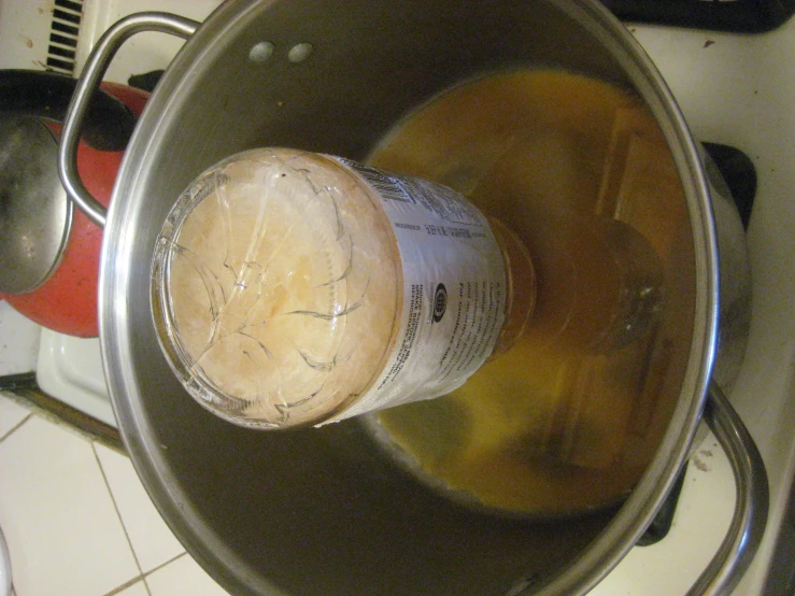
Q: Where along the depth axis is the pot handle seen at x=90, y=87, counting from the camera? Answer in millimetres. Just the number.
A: 386
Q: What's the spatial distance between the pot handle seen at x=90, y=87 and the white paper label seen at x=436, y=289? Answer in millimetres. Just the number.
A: 178
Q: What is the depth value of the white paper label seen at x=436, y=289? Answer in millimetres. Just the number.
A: 342
